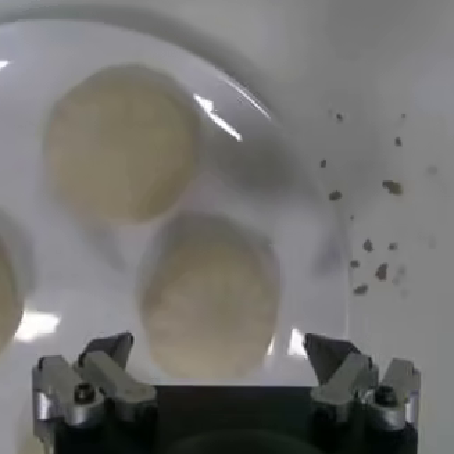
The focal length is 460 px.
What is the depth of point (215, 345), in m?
0.283
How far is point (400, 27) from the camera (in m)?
0.305
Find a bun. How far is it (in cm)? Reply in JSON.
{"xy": [210, 296], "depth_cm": 27.9}
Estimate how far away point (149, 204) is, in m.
0.253
